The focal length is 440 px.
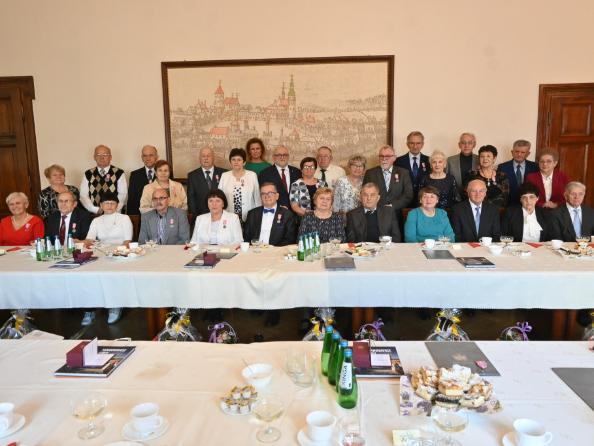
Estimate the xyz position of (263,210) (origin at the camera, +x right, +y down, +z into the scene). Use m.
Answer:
(-0.32, -0.12, 4.29)

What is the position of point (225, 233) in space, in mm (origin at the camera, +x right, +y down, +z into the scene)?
(-675, 102, 4171)

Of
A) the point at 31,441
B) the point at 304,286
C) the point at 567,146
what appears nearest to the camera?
the point at 31,441

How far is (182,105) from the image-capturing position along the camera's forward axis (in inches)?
237

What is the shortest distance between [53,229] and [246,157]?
2.35 m

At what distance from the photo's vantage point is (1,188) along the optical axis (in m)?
6.40

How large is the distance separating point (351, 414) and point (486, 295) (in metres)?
1.84

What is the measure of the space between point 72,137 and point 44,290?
3.80 metres

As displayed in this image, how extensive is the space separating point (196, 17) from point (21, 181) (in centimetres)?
341

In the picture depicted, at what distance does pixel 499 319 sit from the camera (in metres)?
3.95

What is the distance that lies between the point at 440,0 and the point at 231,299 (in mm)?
4786

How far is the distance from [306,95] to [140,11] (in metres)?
2.51

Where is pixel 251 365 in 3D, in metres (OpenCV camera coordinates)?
(-0.17, 0.55, 1.71)

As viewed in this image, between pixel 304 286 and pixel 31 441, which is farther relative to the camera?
pixel 304 286

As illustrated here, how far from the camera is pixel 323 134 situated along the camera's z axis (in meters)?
5.93

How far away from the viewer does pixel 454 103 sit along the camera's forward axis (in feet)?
18.9

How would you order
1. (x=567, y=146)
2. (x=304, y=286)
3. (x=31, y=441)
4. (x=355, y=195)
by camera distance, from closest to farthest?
(x=31, y=441) < (x=304, y=286) < (x=355, y=195) < (x=567, y=146)

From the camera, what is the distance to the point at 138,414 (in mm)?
1395

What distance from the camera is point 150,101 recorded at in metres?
6.07

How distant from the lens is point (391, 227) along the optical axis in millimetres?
4171

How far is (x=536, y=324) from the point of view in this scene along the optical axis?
11.7 ft

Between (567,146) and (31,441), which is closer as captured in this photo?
(31,441)
